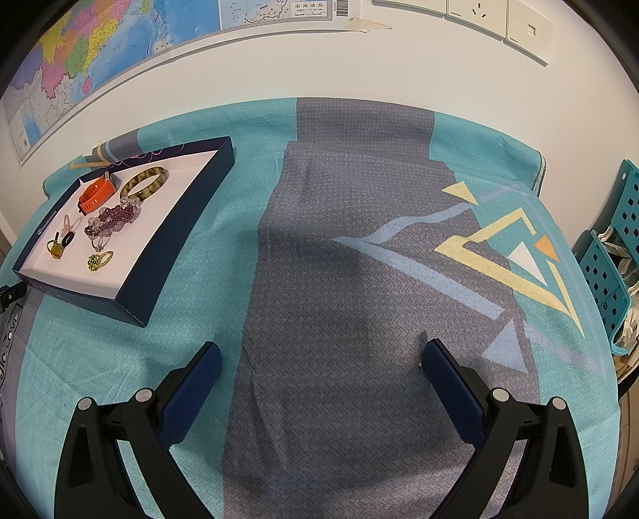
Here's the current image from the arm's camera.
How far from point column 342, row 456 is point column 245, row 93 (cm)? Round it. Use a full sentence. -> The direct distance between point column 245, row 93 and point column 342, row 456 works out to 36 centimeters.
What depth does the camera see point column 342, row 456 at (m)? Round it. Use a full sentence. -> From where the picture was taken, point column 342, row 456 is about 0.08 meters away.
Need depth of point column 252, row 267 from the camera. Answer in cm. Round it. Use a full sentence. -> From the viewpoint of this photo, point column 252, row 267 is 14 centimeters away.
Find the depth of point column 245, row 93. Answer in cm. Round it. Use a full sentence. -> The estimated depth of point column 245, row 93 from the camera is 24 centimeters.
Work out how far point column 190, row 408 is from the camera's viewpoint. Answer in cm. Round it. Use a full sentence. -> In this image, the depth of point column 190, row 408 is roughly 7 centimeters.
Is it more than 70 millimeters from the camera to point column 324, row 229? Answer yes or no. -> yes
